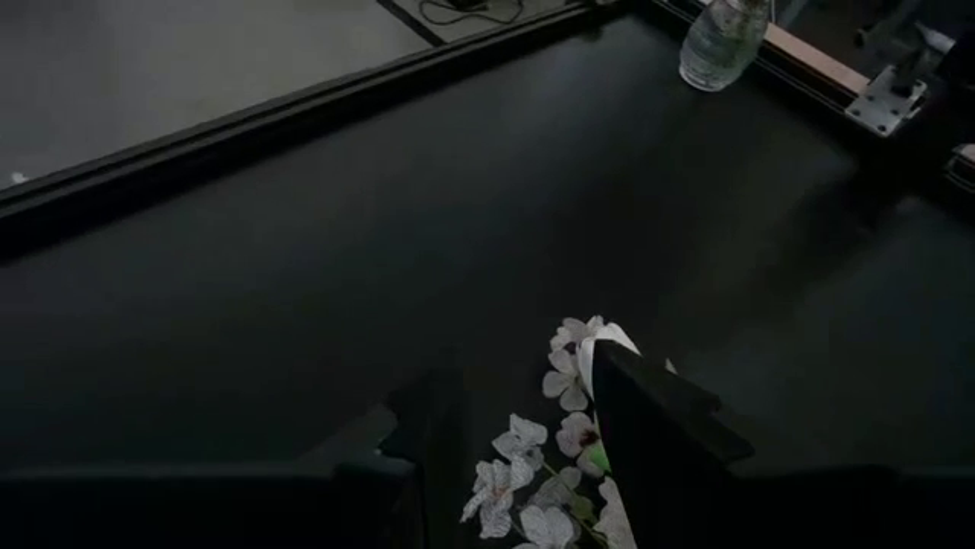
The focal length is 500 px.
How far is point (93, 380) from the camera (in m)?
0.252
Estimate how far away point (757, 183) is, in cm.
46.1
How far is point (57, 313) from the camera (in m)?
0.268
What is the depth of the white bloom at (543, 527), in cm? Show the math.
Actual span ≈ 2.3 cm
Edge pixels: (523, 527), (572, 527)
Apparent span = 572 - 523 = 49 px
Distance from the camera = focal length * actual span / apparent span = 500 * 2.3 / 49 = 23.5 cm
